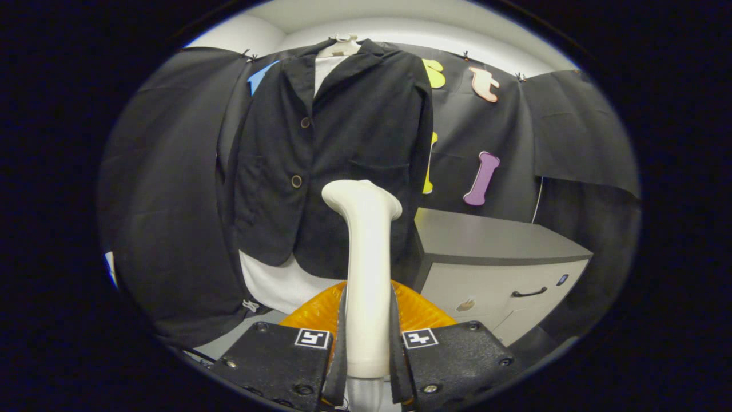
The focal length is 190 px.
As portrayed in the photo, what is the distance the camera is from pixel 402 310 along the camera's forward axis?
0.088 meters

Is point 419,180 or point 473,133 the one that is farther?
point 473,133

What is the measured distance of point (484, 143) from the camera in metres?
0.293

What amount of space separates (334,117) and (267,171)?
6.8 centimetres

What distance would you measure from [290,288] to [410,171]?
0.484 feet

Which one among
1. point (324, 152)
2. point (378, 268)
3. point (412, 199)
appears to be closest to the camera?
point (378, 268)

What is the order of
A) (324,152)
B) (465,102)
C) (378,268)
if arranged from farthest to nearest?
(465,102), (324,152), (378,268)

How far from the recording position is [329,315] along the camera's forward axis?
0.085 metres

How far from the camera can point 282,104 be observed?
0.119m

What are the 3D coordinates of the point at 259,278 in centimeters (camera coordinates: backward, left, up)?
(-13.6, 9.9, -6.7)

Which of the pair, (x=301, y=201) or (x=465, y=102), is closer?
(x=301, y=201)

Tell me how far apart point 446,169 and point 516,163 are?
0.598ft

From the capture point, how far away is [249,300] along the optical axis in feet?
1.361

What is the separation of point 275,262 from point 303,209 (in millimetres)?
57

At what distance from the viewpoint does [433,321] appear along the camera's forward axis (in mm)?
75

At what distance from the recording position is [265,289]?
0.139 metres

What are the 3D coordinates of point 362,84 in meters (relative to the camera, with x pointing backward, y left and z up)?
(-0.115, 0.006, 0.117)

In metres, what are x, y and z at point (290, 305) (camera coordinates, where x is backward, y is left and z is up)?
(-0.144, 0.075, -0.099)

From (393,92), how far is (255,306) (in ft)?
2.106

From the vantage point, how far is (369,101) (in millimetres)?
117

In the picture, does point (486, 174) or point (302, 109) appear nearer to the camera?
point (302, 109)

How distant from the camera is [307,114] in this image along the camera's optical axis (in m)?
0.115

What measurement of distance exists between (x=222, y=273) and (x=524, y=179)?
764 mm
